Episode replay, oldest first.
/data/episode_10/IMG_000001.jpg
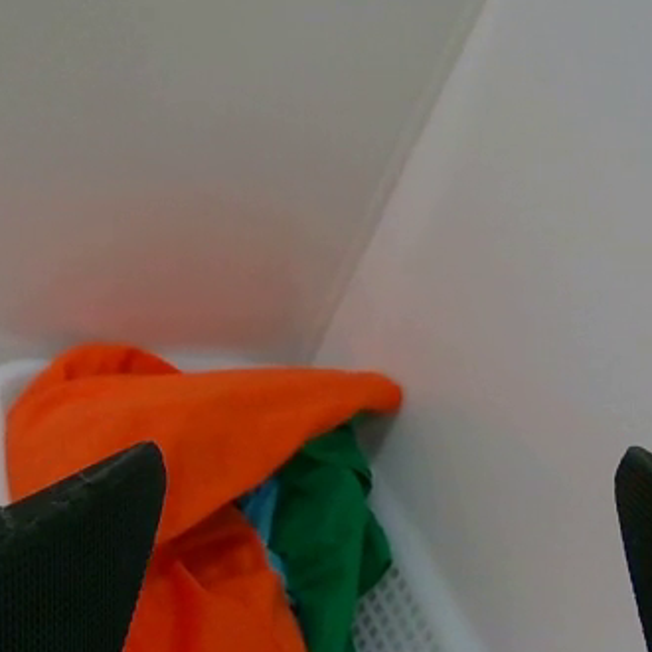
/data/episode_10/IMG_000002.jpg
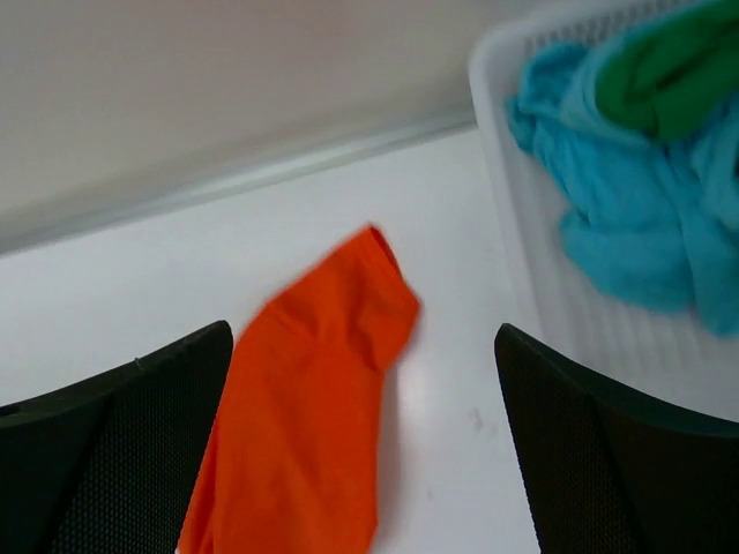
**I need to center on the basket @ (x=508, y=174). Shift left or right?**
right

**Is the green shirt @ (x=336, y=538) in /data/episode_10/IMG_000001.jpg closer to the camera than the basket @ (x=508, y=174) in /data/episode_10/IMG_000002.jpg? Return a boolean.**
false

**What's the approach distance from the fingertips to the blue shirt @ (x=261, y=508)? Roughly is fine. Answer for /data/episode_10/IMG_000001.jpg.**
20 cm

